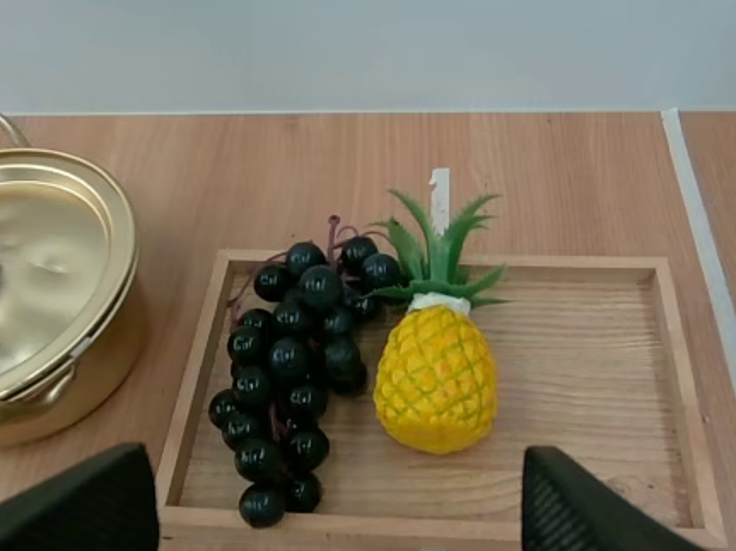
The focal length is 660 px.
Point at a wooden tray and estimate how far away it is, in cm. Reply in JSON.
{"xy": [588, 340], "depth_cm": 36.4}
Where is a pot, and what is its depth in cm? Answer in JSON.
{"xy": [4, 306], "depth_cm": 31.5}
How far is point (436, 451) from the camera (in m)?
0.309
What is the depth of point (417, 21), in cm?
42.8
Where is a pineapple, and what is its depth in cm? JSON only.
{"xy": [436, 369], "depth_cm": 29.1}
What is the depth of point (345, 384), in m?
0.336
